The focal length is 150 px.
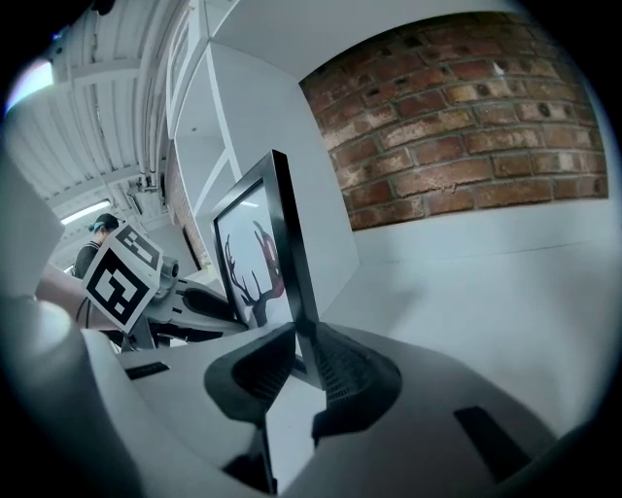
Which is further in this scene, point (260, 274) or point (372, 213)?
point (372, 213)

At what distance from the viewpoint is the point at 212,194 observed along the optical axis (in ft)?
0.735

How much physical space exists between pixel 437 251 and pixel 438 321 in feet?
0.550

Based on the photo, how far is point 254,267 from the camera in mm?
131

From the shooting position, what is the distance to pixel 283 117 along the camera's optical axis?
0.189m

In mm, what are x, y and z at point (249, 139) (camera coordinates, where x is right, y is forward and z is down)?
(-71, 143, -136)

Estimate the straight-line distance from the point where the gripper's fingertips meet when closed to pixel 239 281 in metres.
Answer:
0.083

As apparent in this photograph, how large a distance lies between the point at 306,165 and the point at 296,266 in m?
0.194

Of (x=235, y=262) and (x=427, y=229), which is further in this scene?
(x=427, y=229)

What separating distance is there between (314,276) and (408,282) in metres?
0.153

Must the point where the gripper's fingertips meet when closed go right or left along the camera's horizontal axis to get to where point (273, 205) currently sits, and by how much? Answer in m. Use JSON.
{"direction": "left", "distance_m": 0.019}

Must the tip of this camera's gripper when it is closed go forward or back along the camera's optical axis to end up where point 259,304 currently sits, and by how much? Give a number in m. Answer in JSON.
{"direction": "forward", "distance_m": 0.029}

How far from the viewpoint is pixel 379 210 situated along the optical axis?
35.2 cm

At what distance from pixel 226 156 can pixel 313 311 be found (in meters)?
0.191

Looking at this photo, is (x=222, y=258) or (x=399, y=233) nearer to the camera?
(x=222, y=258)

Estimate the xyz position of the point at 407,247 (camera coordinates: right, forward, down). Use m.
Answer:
(0.203, 0.265, -0.010)

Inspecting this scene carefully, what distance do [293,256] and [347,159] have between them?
14.46 inches

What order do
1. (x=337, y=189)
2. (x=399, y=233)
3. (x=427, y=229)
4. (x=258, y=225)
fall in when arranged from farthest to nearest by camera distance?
(x=337, y=189), (x=399, y=233), (x=427, y=229), (x=258, y=225)

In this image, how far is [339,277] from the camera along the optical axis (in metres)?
0.262

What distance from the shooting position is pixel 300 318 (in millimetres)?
106

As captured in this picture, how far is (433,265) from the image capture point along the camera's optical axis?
0.217 m

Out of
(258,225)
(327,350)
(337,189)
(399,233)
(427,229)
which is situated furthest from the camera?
(337,189)

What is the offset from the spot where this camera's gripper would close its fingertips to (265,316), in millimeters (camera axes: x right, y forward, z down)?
(-34, 28, 10)

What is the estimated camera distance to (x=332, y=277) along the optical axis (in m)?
0.246

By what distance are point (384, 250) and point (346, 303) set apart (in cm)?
15.7

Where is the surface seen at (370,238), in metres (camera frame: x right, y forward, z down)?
(0.139, 0.311, -0.031)

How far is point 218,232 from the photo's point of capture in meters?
0.162
